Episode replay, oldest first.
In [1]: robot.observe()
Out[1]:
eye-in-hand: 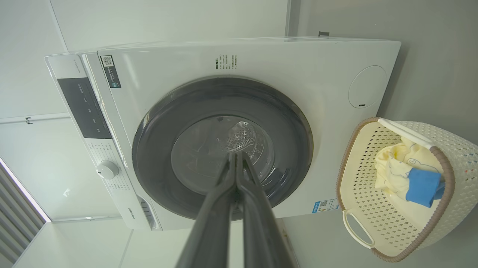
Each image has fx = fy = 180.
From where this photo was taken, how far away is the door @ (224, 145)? 21.3 inches.
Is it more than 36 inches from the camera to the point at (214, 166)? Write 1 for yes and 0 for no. 0
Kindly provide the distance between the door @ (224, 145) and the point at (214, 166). 3.1 inches.
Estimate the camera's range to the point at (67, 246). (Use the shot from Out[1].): 40.9 inches.
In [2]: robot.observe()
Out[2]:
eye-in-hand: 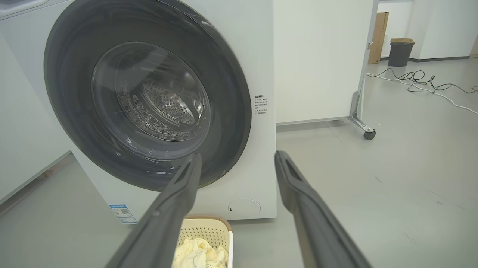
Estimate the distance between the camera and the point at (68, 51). 14.4 inches.
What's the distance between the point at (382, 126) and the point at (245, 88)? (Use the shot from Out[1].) 13.1 inches.
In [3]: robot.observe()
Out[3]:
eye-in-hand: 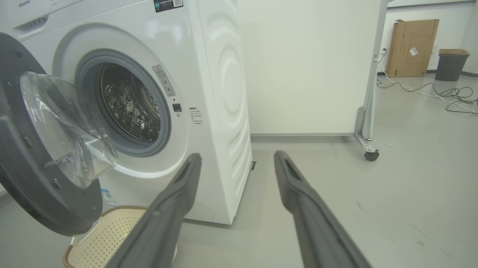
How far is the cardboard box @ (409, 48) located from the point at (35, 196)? 138.4 inches.
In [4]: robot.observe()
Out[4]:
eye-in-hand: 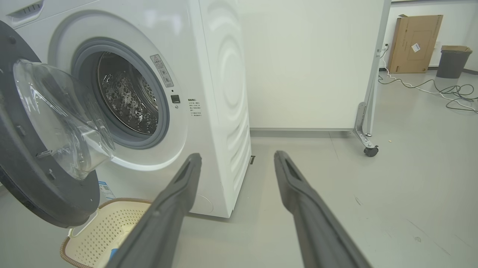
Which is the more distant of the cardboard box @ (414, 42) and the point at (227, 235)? The cardboard box @ (414, 42).
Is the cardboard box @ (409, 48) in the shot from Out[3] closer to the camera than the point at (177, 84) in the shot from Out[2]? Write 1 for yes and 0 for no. 0
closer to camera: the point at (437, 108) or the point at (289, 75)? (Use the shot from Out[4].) The point at (289, 75).
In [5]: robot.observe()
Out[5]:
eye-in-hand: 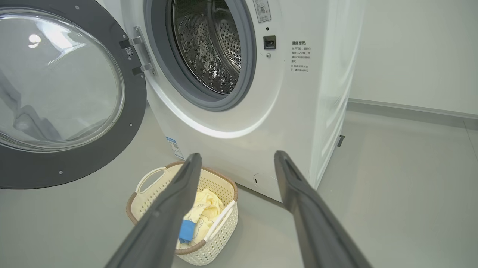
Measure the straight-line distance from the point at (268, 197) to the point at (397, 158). 19.6 inches.
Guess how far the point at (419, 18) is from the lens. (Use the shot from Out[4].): 84.8 inches.
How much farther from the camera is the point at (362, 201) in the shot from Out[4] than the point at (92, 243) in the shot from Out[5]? 4.7 inches.
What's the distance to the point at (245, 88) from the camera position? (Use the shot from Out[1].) 15.2 inches.
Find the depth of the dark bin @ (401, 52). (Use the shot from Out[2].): 95.7 inches.
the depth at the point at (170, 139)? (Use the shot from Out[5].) 29.5 inches.
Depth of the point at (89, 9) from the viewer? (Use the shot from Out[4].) 15.9 inches.
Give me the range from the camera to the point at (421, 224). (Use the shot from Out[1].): 16.7 inches.
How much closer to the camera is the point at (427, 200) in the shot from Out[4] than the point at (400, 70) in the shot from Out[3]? 70.7 inches.
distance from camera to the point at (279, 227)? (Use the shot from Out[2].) 25.0 inches.
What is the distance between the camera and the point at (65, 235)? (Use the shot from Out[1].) 43.4 inches.
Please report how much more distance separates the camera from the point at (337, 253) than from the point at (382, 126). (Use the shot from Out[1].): 14.4 inches.
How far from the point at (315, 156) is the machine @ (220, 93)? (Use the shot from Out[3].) 28.4 inches.
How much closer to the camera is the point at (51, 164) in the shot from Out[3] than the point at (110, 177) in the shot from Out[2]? 10.2 inches.
